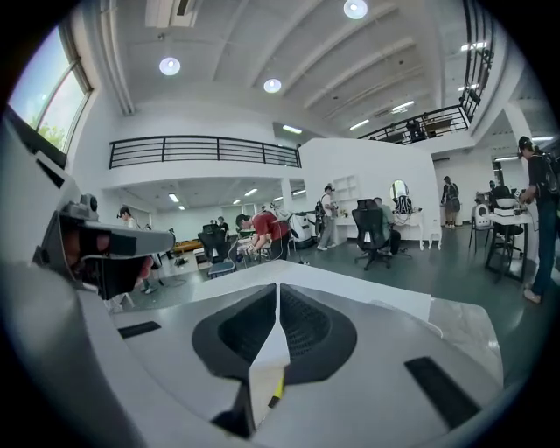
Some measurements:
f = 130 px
Note to self: check how much farther the spot at pixel <304, 120> is from the camera than the spot at pixel <267, 168>.
[a] 0.52 meters [b] 0.97 meters
b
Compute the depth of the spot at pixel <294, 99> in camera coordinates.
[a] 2.74 meters [b] 4.24 meters
b
depth of the spot at pixel <197, 280>
[a] 1.10 meters [b] 2.35 meters
b
